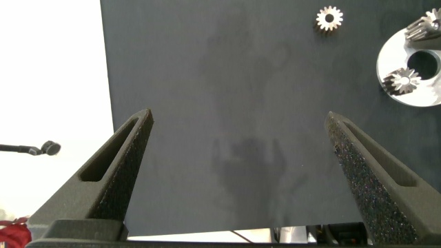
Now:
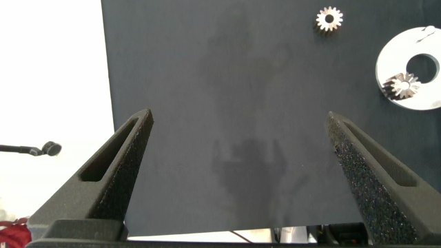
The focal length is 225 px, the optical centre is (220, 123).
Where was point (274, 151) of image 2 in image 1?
[274, 151]
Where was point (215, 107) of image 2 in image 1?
[214, 106]
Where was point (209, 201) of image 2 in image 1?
[208, 201]
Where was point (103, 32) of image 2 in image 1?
[102, 31]
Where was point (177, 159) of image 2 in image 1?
[177, 159]
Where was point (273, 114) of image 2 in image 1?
[273, 113]
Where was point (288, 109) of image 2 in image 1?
[288, 109]
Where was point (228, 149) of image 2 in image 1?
[228, 149]
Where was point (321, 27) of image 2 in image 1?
[321, 27]
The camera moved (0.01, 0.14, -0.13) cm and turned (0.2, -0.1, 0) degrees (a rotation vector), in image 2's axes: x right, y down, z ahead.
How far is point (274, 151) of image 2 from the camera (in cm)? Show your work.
Match in image 1: (274, 151)
Lens distortion: small
With the camera's turn undone = (274, 151) rotated by (-0.2, 0.1, 0) degrees = (274, 152)
Disparity in y = 152 - 151 = 1 px, too small to triangulate
Depth: about 41.1 cm
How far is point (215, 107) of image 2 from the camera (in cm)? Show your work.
Match in image 1: (214, 106)
Lens distortion: small
With the camera's turn undone = (214, 106) rotated by (-0.2, 0.1, 0) degrees = (214, 107)
Disparity in x = 214 - 215 = -1 px, too small to triangulate
Depth: about 42.8 cm
